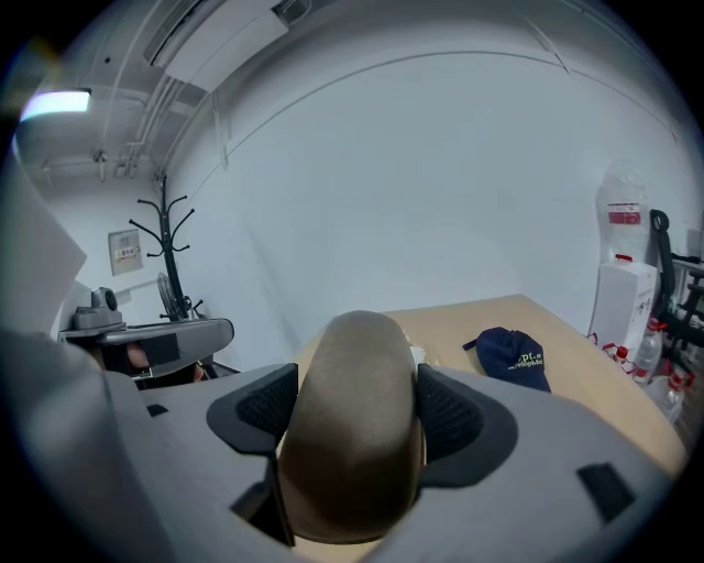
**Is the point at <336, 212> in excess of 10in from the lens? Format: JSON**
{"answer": true}

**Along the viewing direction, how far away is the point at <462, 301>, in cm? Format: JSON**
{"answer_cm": 77.5}

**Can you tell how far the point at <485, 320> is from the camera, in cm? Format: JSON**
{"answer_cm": 55.9}

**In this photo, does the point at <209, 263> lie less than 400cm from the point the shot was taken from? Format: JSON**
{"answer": true}

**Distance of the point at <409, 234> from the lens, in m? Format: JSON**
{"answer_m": 0.796}

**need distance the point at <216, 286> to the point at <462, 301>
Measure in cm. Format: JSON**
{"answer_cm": 216.4}

